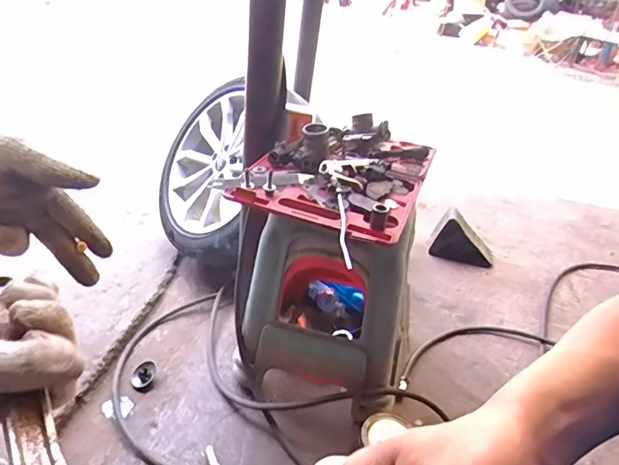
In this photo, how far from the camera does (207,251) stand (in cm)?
158.9

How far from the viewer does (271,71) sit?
3.198 ft

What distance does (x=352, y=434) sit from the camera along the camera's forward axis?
109.0 centimetres

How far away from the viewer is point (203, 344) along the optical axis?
4.446ft

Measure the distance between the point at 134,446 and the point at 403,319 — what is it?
670mm

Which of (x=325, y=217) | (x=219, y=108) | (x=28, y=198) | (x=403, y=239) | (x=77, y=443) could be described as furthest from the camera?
(x=219, y=108)

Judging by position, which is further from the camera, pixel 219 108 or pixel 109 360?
pixel 219 108

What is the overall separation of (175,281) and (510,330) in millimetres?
1110

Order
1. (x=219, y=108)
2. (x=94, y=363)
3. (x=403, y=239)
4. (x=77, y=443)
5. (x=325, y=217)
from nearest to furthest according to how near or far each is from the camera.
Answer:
(x=325, y=217), (x=403, y=239), (x=77, y=443), (x=94, y=363), (x=219, y=108)

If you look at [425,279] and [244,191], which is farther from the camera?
[425,279]

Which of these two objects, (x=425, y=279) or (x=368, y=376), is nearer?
(x=368, y=376)

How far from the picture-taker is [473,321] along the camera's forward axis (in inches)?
58.14

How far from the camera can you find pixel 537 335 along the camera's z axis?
1445 mm

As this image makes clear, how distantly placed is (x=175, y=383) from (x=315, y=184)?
2.226ft

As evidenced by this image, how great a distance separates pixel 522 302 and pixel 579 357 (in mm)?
1461

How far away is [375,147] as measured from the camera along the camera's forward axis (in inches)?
42.24

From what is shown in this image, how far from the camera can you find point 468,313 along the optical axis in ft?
4.99

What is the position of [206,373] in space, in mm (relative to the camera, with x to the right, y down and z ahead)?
(-268, 369, 1236)

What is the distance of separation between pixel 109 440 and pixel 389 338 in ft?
2.26

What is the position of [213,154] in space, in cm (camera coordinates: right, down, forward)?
(-33.4, -27.1, 164.0)

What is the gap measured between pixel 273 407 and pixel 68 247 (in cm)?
74.9

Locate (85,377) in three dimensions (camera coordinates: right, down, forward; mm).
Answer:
(-566, 366, 1194)

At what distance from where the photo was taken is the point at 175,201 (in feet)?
5.63
